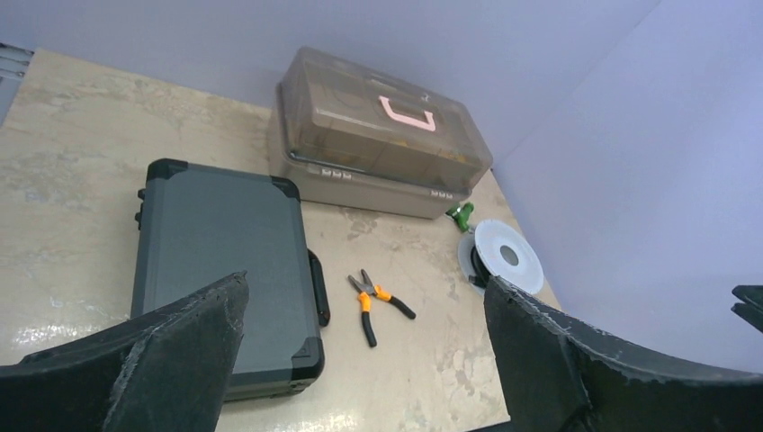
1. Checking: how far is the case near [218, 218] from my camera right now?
The depth is 20.4 in.
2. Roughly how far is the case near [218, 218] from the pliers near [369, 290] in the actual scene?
About 11.4 in.
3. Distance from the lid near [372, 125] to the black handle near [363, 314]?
Somewhere around 12.5 in.
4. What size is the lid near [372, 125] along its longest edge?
16.5 in, roughly.
